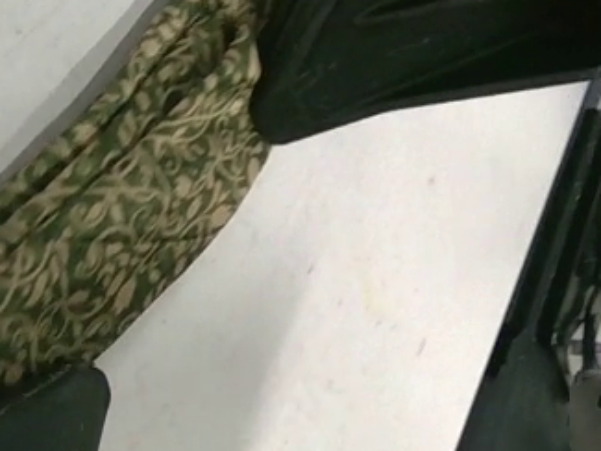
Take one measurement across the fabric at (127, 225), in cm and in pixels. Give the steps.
Actual size ≈ 3.7 cm
Endpoints: (45, 148), (178, 274)
Size in pixels = √((178 - 45)² + (274 - 148)²) = 183 px
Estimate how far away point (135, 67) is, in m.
0.154
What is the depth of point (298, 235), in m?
0.215
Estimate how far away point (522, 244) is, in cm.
35.6
